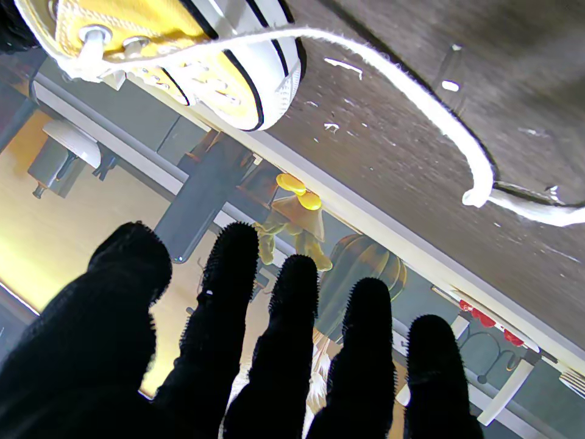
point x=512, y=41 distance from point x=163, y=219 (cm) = 56.0
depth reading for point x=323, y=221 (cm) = 55.0
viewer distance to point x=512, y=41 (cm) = 10.1
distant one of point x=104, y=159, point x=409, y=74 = point x=104, y=159
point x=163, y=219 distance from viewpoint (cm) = 57.6
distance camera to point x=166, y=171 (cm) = 57.8
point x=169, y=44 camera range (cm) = 13.7
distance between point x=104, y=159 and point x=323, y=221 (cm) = 41.1
